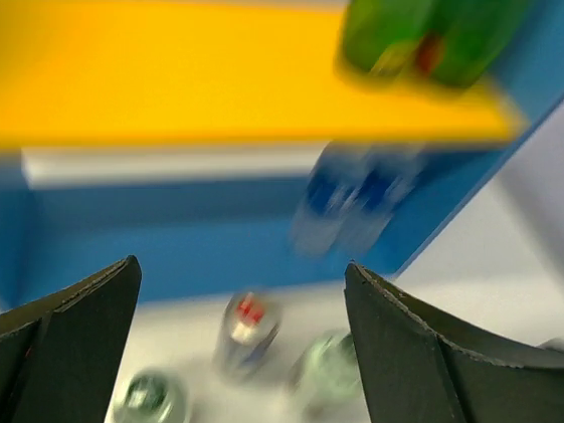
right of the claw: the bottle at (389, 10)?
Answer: yes
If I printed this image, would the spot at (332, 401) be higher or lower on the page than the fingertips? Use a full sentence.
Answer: In the image, the spot at (332, 401) appears lower than the fingertips.
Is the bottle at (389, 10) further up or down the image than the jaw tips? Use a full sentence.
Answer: In the image, the bottle at (389, 10) appears further up.
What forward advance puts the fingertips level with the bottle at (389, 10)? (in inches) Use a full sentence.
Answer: The forward offset of the bottle at (389, 10) from the gripper's fingertips along the approach axis is 9.3 inches.
